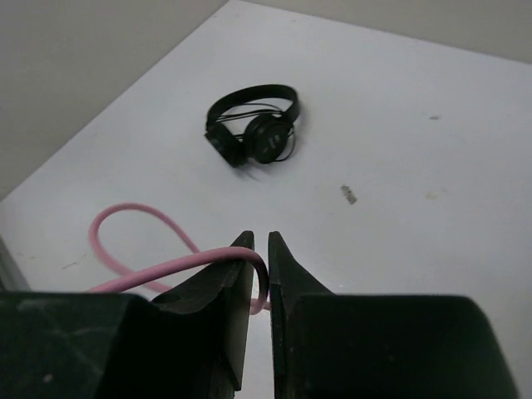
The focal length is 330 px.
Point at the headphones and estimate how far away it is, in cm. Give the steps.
Position in the image: (263, 141)
Opposite edges: (206, 131), (294, 120)
Span in pixels = sqrt((294 - 206)^2 + (131 - 120)^2) = 89 px
Real span: about 12.6 cm
Distance = focal length * real span / span in pixels = 330 * 12.6 / 89 = 46.7 cm
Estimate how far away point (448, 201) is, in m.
0.387
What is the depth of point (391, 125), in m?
0.466
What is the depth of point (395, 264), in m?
0.366
